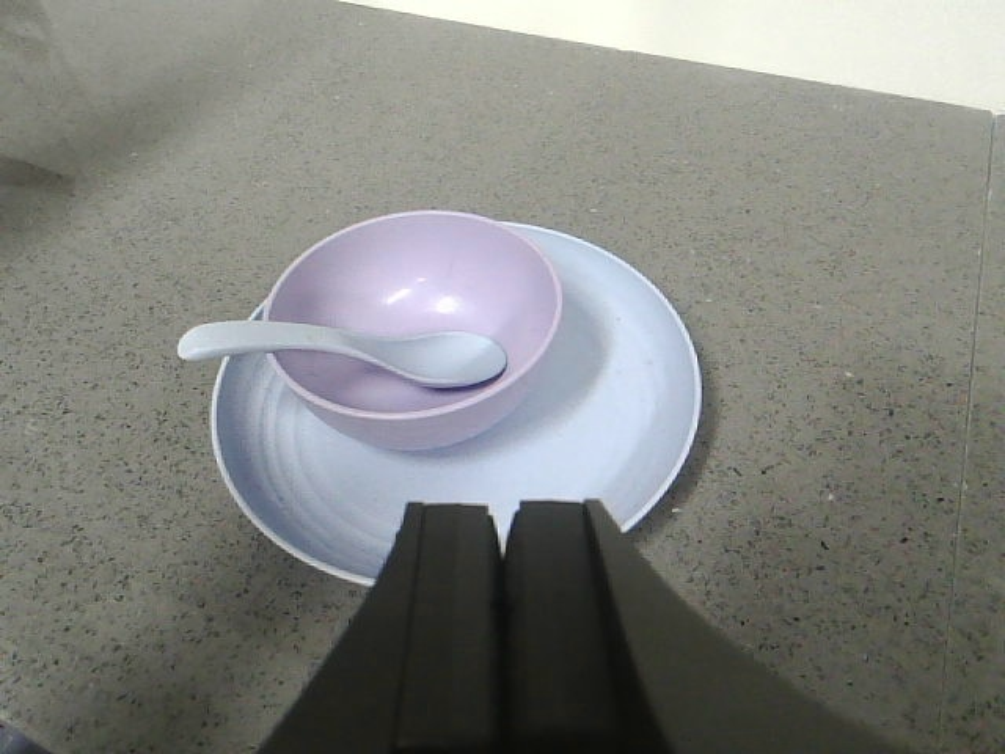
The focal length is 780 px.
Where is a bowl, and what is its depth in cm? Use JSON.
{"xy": [405, 274], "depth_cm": 40.3}
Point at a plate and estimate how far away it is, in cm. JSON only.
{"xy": [605, 424], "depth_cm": 36.5}
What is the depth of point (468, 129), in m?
0.57
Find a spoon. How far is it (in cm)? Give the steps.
Pixel: (434, 360)
Edges: (178, 344), (505, 362)
Apparent size = sqrt((505 - 178)^2 + (362 - 344)^2) = 327 px
Real size: about 14.9 cm
Depth = focal length * real size / apparent size = 780 * 14.9 / 327 = 35.5 cm
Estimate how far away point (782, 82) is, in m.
0.60
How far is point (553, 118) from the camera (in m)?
0.57
